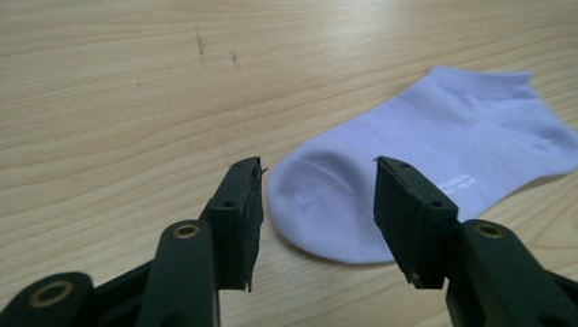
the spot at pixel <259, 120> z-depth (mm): 178
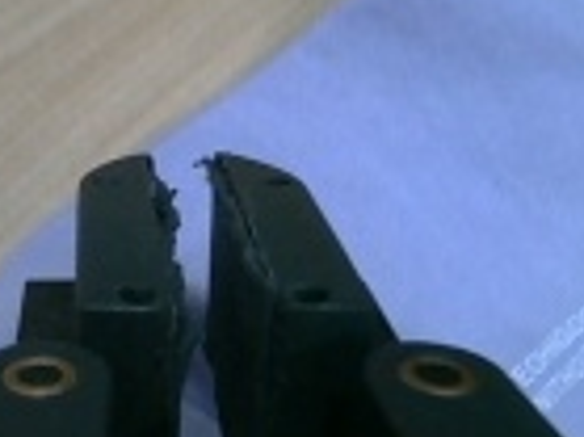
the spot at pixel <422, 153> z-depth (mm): 160
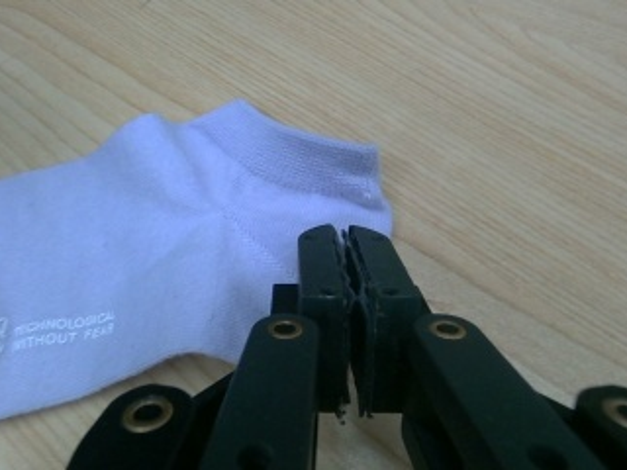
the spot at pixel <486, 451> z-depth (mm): 49
